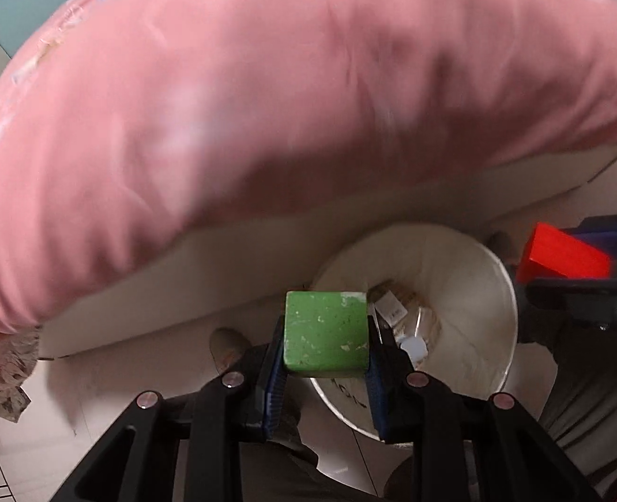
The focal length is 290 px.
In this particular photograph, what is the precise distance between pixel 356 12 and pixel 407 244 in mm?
302

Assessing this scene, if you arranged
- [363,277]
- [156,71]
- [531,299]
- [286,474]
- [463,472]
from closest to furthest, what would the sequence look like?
1. [463,472]
2. [156,71]
3. [531,299]
4. [286,474]
5. [363,277]

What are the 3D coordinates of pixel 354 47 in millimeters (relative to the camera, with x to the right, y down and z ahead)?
(12, -60, 69)

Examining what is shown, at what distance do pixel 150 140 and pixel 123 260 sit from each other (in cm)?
4.8

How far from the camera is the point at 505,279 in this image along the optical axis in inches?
10.79

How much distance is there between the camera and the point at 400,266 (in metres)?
0.424

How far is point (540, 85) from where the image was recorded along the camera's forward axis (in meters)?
0.082

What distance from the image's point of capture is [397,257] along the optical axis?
15.10 inches

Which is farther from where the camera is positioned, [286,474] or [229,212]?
[286,474]

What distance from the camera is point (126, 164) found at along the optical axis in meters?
0.073

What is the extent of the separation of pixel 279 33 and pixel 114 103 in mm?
55

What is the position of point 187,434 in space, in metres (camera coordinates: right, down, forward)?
(-0.035, 0.051, 0.064)

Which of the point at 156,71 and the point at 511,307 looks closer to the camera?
the point at 156,71

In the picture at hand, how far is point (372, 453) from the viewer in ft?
1.606

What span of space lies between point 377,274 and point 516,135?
0.345m

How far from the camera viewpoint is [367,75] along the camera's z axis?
0.074m

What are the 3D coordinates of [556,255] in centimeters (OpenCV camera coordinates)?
(9.4, 0.1, 7.9)

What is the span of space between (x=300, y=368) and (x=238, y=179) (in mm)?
64

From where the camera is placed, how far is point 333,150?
87 mm

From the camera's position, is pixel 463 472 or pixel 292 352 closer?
pixel 463 472

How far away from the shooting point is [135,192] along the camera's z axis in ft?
0.253

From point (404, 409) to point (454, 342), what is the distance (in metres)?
0.425

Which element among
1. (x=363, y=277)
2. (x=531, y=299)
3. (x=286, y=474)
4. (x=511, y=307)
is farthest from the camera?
(x=363, y=277)
